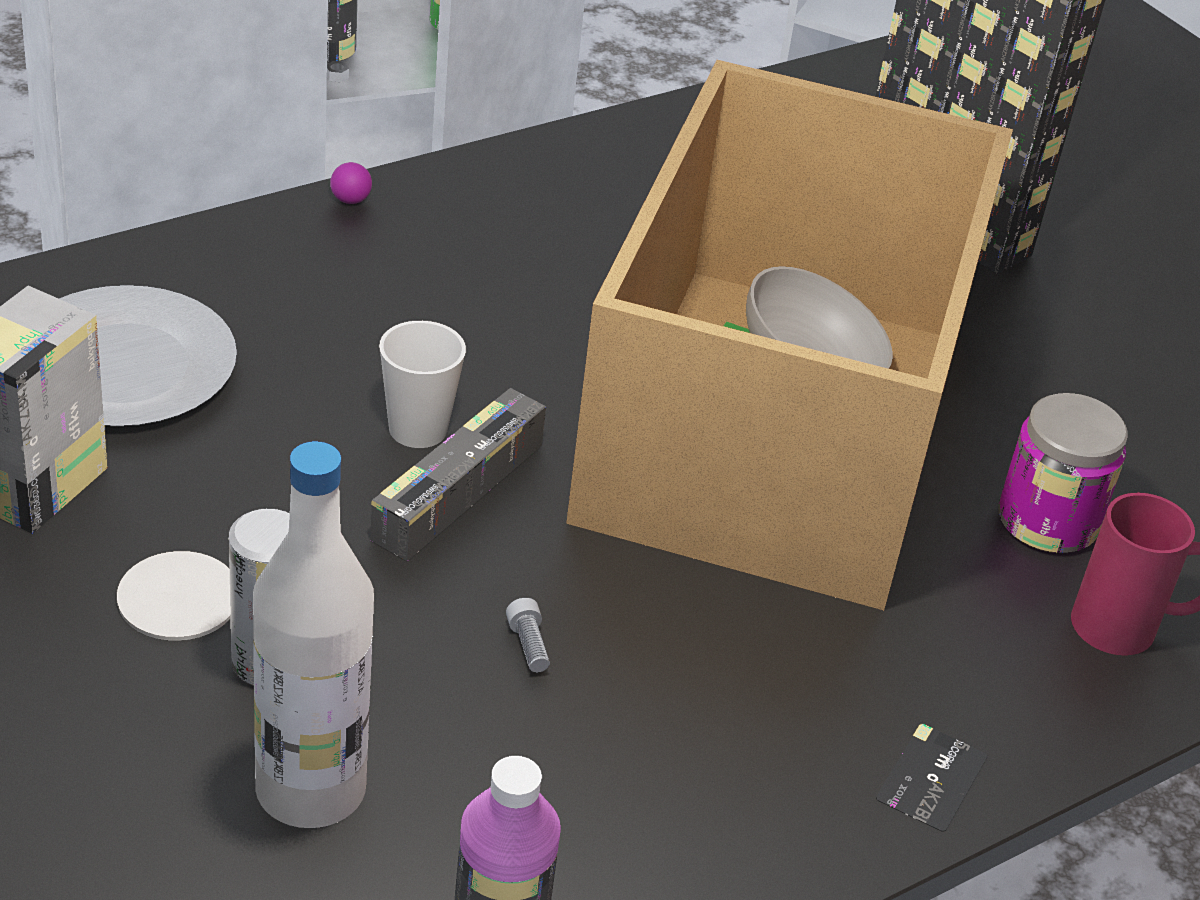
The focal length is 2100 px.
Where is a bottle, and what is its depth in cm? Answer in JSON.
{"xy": [312, 657], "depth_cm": 131.4}
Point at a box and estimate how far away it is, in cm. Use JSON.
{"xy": [457, 474], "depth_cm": 164.2}
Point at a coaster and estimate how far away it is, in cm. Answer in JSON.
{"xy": [176, 595], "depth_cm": 156.9}
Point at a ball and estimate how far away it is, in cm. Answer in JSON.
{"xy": [351, 183], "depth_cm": 195.3}
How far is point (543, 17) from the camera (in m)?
2.495
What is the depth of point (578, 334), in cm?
186.4
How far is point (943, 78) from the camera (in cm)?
195.2
